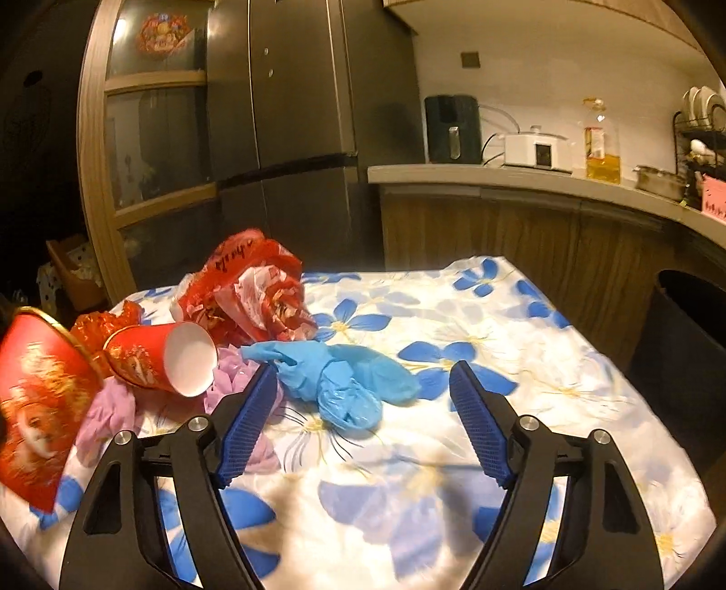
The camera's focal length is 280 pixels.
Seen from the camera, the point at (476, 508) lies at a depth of 10.8cm.
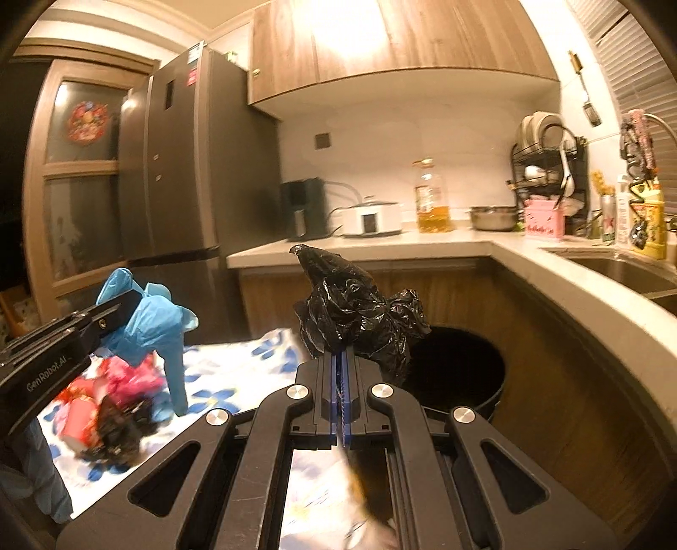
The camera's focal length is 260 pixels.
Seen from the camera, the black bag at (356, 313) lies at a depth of 12.3cm.
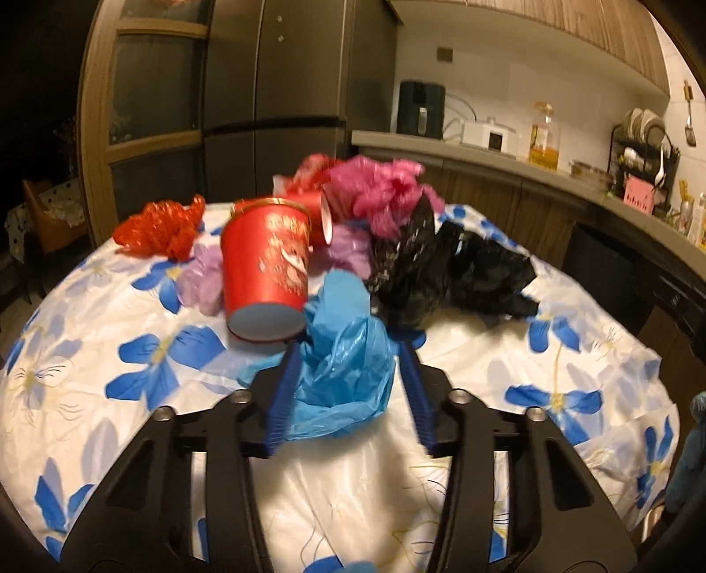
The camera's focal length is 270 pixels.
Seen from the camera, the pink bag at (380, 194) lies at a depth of 23.8cm.
